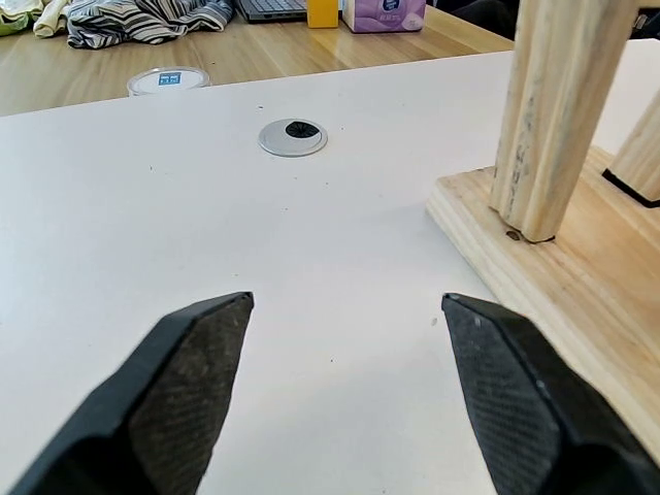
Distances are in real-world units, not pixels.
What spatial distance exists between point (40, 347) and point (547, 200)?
25.1cm

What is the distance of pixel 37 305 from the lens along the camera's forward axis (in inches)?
6.39

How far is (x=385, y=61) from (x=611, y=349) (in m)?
0.45

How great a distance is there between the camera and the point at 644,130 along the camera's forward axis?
0.18 metres

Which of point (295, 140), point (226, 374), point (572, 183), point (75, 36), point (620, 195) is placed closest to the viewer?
point (226, 374)

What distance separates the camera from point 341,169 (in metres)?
0.25

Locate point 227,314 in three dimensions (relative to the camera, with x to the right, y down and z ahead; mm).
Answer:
(-29, 11, 82)

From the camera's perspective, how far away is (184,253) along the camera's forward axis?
0.619ft

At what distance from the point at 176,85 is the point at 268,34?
225mm

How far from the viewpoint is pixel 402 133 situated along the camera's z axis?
0.937 feet

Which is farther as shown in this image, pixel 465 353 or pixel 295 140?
pixel 295 140

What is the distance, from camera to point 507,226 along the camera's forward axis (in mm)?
174

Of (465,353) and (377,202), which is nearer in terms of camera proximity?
(465,353)

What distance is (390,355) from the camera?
0.15 metres

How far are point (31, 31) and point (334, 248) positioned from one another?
0.69 meters

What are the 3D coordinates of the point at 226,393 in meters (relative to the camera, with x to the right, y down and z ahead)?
(-0.029, 0.032, 0.080)

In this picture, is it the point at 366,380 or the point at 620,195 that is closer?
the point at 366,380

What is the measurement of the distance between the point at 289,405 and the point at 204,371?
7.7 centimetres

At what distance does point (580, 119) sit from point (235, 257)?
0.583ft

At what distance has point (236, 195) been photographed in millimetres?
224

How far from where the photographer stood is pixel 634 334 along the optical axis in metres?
0.14

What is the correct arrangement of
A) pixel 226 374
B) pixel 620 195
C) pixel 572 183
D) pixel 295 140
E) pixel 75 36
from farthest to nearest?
pixel 75 36 > pixel 295 140 > pixel 620 195 > pixel 572 183 > pixel 226 374

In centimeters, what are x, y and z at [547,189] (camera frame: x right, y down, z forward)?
(9.5, -3.7, 14.3)
